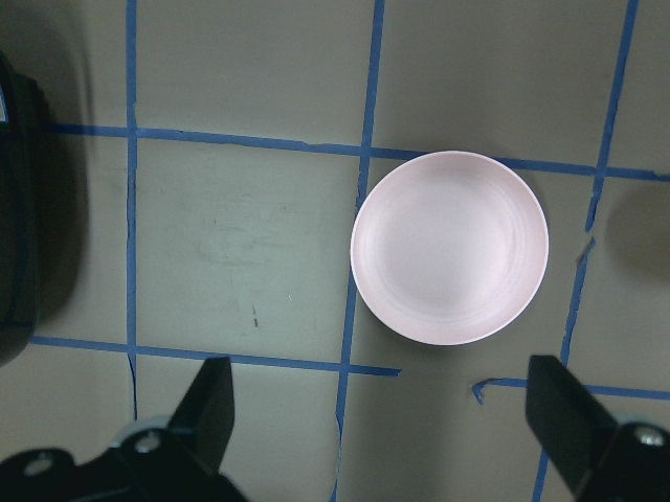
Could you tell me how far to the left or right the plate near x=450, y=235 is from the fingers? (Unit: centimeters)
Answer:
9.1 cm right
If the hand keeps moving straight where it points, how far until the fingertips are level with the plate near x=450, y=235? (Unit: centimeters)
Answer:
35.4 cm
